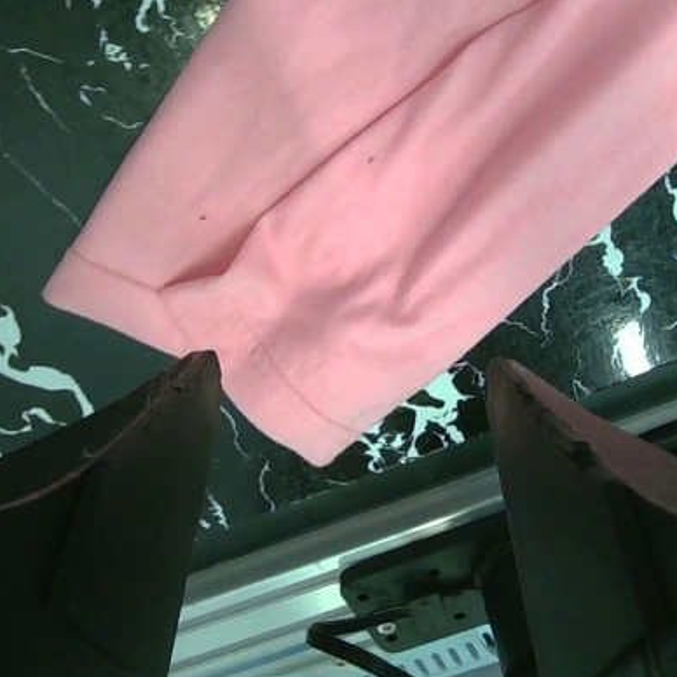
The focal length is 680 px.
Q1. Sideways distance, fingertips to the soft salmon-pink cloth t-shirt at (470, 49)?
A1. Right 3.7 centimetres

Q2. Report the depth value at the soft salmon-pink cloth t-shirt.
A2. 22.3 centimetres

